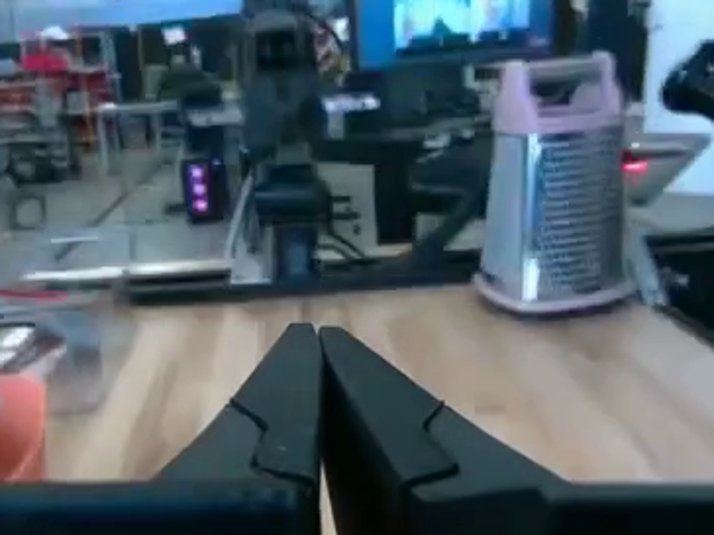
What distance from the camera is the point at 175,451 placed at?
36.8 centimetres

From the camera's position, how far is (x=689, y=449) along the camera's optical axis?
1.230 feet

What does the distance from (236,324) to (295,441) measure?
43.6cm

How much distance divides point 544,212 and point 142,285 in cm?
33.9

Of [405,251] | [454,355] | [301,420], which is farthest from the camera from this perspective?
[405,251]

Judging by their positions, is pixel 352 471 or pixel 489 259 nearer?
pixel 352 471

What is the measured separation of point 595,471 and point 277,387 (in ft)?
1.059

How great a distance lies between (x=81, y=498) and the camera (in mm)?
34

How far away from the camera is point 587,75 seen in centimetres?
48.7

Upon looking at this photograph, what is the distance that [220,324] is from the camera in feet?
1.620

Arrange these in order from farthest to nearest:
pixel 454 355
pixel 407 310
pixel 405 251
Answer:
pixel 405 251
pixel 407 310
pixel 454 355

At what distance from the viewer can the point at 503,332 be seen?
1.583ft

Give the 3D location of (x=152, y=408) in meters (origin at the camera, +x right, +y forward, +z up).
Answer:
(-0.133, 0.402, -0.092)

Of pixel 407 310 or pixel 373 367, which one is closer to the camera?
pixel 373 367

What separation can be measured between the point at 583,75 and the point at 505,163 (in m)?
0.083

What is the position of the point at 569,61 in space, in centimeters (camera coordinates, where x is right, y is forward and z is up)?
(15.2, 48.3, 15.0)

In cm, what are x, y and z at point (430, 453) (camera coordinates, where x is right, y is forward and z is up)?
(0.7, 6.6, -1.9)

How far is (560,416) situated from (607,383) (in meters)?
0.049

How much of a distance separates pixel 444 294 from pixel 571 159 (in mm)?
140

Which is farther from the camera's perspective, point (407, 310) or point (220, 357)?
point (407, 310)

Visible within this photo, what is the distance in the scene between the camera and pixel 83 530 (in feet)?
0.113

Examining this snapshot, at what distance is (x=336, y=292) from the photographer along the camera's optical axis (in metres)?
0.540

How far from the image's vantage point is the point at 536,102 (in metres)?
0.480
